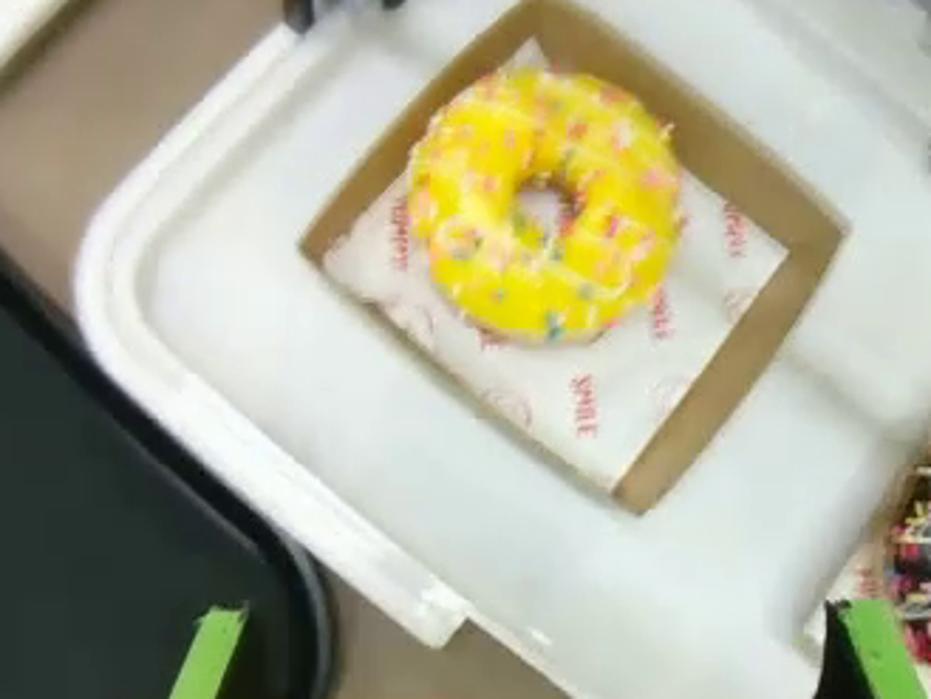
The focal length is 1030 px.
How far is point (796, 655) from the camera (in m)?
0.348
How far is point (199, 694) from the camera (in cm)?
10.4
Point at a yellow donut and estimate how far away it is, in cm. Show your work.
Pixel: (519, 128)
Endpoints: (546, 72), (546, 341)
Size in pixels = 341 - 72 = 269 px
Real size ≈ 9.2 cm
Depth = focal length · real size / size in pixels = 1030 · 9.2 / 269 = 35.2 cm
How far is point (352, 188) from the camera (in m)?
0.333
